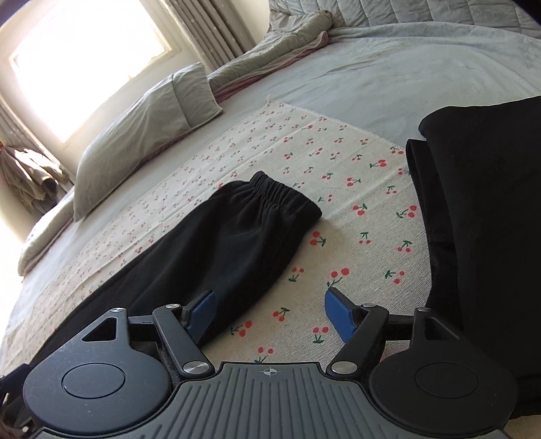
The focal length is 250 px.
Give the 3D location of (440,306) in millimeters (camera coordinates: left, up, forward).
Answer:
(-85, -37, 103)

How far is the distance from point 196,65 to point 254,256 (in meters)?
0.93

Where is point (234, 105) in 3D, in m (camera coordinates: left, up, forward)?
(0.110, 0.376, 0.668)

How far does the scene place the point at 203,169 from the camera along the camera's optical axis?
0.42 metres

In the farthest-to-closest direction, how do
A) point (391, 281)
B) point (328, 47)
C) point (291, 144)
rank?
1. point (328, 47)
2. point (291, 144)
3. point (391, 281)

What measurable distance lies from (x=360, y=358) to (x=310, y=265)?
12.9 cm

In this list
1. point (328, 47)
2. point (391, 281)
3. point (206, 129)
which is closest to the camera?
point (391, 281)

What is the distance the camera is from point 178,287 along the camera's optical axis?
0.19 metres

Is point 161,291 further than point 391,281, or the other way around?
point 161,291

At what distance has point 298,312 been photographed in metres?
0.17

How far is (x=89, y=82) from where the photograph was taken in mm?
1587

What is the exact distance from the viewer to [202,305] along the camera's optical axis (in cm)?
11.5

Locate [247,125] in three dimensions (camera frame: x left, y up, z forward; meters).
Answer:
(0.048, 0.215, 0.467)

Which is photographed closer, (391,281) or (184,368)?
(184,368)

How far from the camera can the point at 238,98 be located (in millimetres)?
717

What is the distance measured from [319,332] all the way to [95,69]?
272.3 centimetres

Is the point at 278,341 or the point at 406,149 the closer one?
the point at 278,341

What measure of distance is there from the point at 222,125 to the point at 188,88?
0.851ft

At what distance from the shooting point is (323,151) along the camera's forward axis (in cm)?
28.9

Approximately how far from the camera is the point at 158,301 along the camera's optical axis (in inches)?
7.26

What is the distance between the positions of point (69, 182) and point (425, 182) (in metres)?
2.72

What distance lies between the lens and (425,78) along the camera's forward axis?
1.016 ft

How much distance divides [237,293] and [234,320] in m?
0.02
